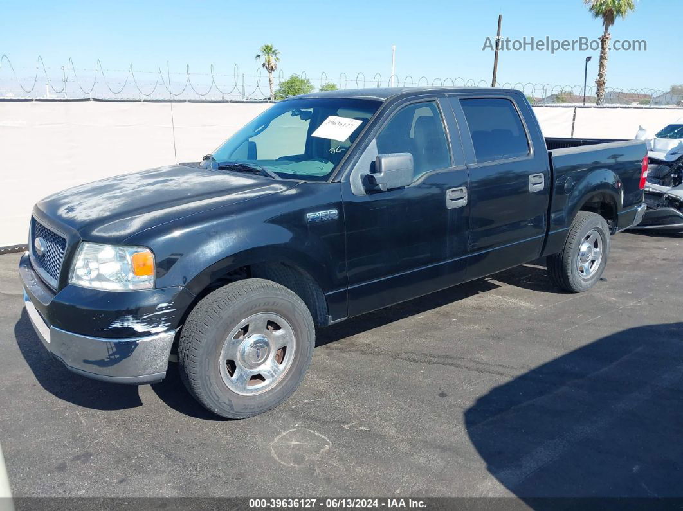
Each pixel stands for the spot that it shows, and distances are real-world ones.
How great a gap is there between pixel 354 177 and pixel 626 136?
62.1 ft

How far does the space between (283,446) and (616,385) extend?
7.58 ft

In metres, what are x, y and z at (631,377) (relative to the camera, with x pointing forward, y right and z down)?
(4.09, 2.03, 0.85)

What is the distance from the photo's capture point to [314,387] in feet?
13.1

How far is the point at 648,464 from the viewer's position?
3.10 m

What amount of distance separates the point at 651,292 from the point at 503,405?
10.8 feet

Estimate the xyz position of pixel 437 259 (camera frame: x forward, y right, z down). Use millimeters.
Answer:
(4383, 716, 29)

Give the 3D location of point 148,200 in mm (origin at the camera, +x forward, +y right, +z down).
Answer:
(3604, -1187, -337)

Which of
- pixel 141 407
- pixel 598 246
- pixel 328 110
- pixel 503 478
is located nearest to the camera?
pixel 503 478

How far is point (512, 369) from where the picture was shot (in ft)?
13.8

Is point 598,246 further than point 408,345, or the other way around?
point 598,246

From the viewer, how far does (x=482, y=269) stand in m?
4.80

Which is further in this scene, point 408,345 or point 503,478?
point 408,345

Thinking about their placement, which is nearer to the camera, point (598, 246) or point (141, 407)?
point (141, 407)

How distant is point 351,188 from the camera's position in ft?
12.6

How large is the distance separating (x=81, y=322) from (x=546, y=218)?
390cm

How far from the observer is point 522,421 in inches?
139

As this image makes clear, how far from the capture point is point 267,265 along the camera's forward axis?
3.74 meters

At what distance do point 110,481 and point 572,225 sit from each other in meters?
4.54

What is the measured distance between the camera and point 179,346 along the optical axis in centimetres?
328

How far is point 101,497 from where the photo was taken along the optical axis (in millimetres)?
2857

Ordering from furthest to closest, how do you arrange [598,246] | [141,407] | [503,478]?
[598,246]
[141,407]
[503,478]

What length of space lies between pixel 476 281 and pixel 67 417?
430 centimetres
